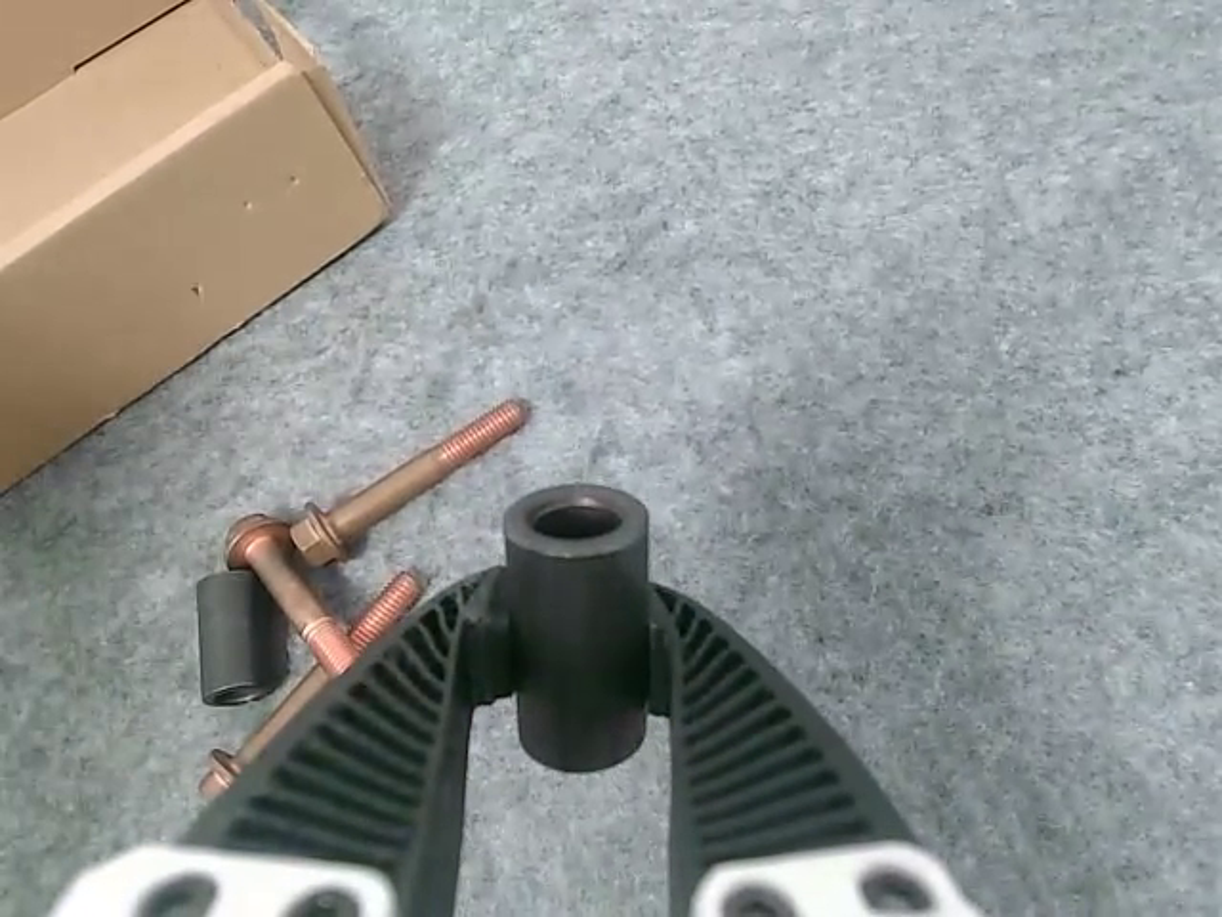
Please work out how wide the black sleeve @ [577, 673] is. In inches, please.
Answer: 0.8 inches
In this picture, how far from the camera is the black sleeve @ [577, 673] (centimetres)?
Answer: 12.0 centimetres
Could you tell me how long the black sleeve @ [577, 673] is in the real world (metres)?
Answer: 0.042 metres
